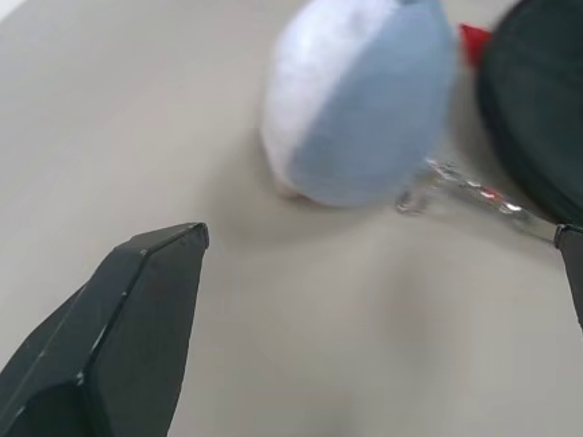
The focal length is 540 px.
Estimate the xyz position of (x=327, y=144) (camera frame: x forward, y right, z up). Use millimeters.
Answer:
(180, 12, 25)

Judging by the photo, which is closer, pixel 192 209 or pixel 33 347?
pixel 33 347

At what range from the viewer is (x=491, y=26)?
0.811ft

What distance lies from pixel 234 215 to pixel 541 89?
132mm

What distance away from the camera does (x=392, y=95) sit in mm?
171

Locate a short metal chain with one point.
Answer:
(468,190)

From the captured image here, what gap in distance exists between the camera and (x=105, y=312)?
69 mm

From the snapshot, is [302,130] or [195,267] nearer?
[195,267]

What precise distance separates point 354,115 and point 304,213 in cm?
4.9

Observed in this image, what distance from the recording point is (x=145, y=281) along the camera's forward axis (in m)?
0.08

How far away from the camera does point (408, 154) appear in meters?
0.19

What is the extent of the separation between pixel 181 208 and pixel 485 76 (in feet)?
0.45

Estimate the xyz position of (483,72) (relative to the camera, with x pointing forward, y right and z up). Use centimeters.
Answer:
(21.3, 8.0, 6.1)

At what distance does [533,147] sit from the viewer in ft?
0.60

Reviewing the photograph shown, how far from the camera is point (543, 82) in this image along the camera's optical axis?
204 mm

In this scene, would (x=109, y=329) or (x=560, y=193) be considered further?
(x=560, y=193)

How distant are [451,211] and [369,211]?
3.1 cm

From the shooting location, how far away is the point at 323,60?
0.554 feet
